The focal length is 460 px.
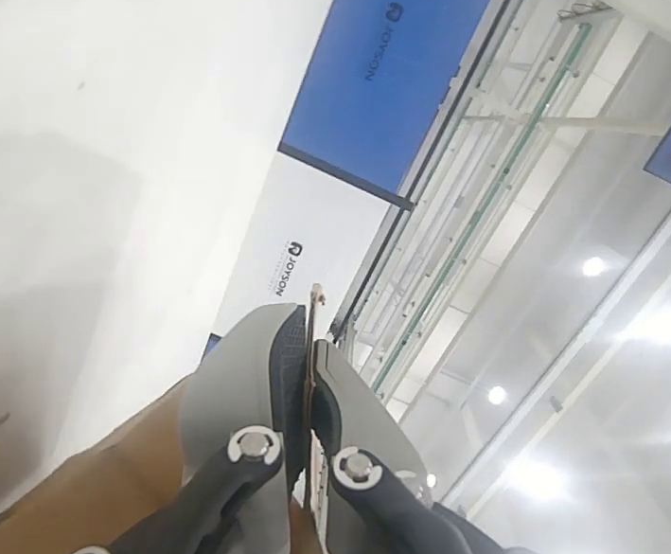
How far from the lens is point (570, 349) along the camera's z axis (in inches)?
179.20

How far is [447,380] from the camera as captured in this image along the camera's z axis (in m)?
6.089

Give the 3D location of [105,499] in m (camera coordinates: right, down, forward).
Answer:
(-0.064, 0.061, 0.115)

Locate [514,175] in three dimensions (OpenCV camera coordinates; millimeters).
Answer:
(2053, -1147, 5534)

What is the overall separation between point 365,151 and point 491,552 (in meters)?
2.930

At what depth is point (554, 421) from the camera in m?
4.498

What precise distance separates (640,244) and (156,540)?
17.019 feet

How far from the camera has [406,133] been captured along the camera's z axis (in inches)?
111.35

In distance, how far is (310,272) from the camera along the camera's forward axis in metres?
3.154

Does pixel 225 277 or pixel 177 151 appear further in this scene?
pixel 225 277

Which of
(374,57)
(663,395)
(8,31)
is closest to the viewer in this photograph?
(8,31)

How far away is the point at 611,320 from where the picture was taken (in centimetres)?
445.8

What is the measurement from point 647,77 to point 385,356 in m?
4.026

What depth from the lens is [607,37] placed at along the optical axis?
15.413 feet

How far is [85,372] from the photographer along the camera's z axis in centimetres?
18.5

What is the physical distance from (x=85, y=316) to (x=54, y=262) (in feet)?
0.139

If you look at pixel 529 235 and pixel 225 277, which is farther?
pixel 529 235

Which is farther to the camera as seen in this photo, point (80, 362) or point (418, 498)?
point (80, 362)

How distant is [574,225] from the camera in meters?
5.101

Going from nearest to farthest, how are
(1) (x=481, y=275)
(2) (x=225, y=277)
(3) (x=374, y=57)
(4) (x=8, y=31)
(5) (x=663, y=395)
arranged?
(4) (x=8, y=31) < (2) (x=225, y=277) < (3) (x=374, y=57) < (5) (x=663, y=395) < (1) (x=481, y=275)

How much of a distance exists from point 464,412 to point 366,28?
449.5cm

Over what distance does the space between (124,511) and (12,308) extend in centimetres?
6.3

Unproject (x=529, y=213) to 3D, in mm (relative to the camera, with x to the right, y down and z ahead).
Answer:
(2304, -739, 5664)
